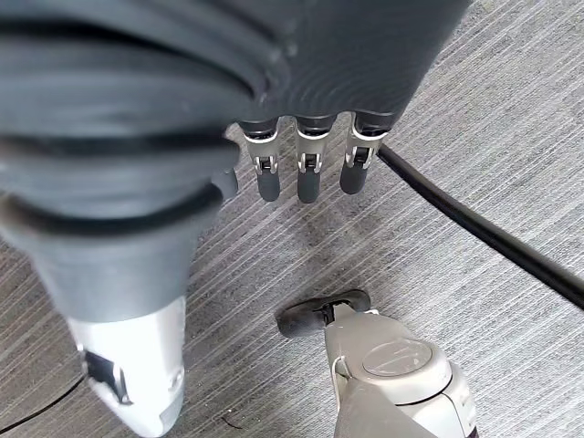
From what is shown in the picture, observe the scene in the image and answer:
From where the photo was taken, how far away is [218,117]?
62mm

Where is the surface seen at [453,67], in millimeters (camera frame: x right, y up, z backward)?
(320, 305, -522)

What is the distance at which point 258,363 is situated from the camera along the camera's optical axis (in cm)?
61.7

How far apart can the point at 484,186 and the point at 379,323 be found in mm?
375

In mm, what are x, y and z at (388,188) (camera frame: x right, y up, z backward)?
(212, 89, -555)

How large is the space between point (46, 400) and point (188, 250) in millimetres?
878

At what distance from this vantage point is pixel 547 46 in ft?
1.629

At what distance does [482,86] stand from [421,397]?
0.558m

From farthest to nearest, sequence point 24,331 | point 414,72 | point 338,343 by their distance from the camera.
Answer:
point 24,331 > point 338,343 > point 414,72

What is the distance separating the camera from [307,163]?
21.3cm

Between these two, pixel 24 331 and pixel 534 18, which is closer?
pixel 534 18

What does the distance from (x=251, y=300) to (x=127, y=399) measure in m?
0.549

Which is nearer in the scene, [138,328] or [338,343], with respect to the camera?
[138,328]

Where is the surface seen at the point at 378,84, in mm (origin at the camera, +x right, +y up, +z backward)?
(27, 41, -78)

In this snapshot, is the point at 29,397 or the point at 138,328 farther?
the point at 29,397

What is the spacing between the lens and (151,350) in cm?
6.8

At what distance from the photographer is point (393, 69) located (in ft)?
0.244

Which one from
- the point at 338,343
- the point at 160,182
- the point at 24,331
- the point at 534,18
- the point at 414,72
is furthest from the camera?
the point at 24,331

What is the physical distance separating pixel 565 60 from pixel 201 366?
91.8cm

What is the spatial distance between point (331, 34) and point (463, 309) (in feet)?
2.099

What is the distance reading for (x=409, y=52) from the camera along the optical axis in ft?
0.227

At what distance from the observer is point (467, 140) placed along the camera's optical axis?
20.92 inches

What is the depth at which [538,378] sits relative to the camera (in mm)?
557
